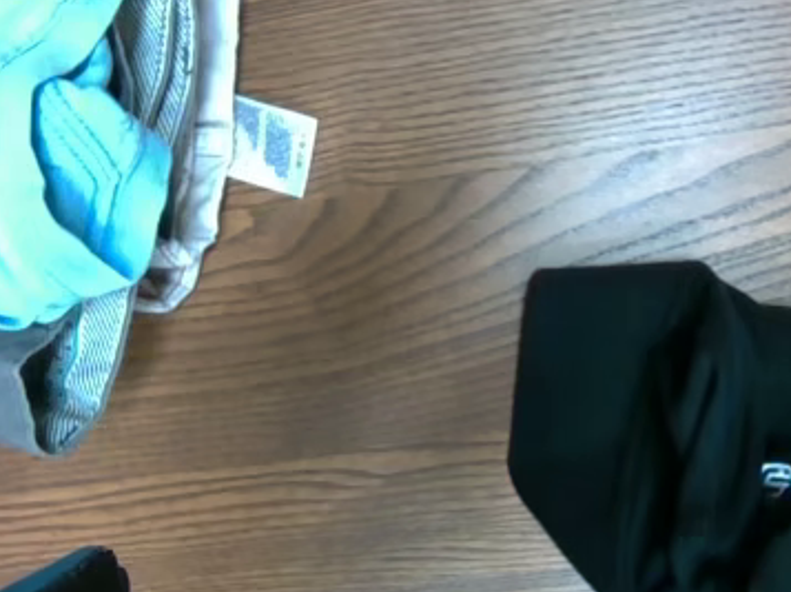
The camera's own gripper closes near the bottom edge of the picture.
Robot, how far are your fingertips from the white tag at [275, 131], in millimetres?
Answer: The white tag at [275, 131] is 273 mm away.
